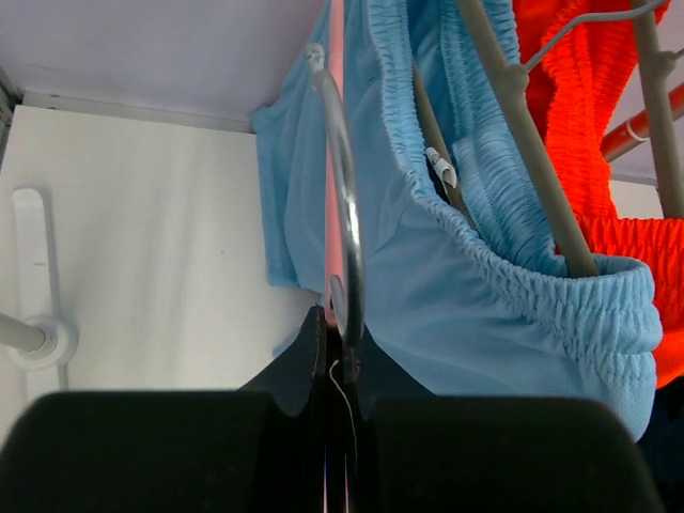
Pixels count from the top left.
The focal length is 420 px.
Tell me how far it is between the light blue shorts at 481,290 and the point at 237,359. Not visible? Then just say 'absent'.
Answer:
0.38 metres
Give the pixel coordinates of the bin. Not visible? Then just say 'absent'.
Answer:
absent
